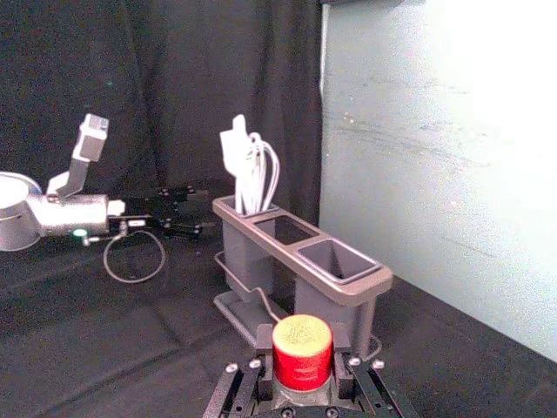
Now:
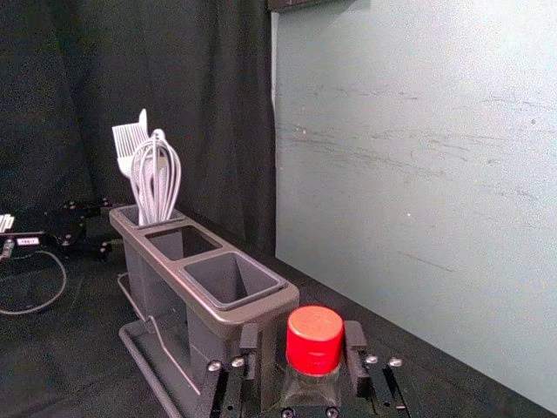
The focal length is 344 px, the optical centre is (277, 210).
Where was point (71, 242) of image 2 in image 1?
[172, 224]
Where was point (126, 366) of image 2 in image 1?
[224, 327]
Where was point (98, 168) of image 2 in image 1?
[162, 154]
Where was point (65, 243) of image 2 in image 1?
[167, 225]
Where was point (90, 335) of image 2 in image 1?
[188, 302]
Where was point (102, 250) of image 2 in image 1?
[196, 231]
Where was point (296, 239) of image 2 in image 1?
[339, 222]
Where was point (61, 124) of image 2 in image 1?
[132, 115]
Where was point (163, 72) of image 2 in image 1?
[220, 65]
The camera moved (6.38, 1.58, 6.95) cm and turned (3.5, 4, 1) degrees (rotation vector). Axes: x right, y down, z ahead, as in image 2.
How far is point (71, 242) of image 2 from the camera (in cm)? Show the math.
Match in image 1: (172, 224)
Lens distortion: small
Without the rotation = (172, 224) rotated by (-3.5, -4, -1) degrees = (145, 248)
Parallax in x = 145 − 71 = 74 px
Pixels from centre = 145 − 277 = -132 px
Depth = (focal length × move right − pixels from centre × move ahead) / parallax = (344 × 6.38 − (-132) × 6.95) / 74 = (2194.72 − (-917.4)) / 74 = 3112.12 / 74 = 42.1 cm
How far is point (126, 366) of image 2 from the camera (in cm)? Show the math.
Match in image 1: (224, 327)
Lens distortion: small
Without the rotation = (224, 327) rotated by (-3.5, -4, -1) degrees = (200, 354)
Parallax in x = 200 − 126 = 74 px
Pixels from centre = 200 − 277 = -77 px
Depth = (focal length × move right − pixels from centre × move ahead) / parallax = (344 × 6.38 − (-77) × 6.95) / 74 = (2194.72 − (-535.15)) / 74 = 2729.87 / 74 = 36.9 cm
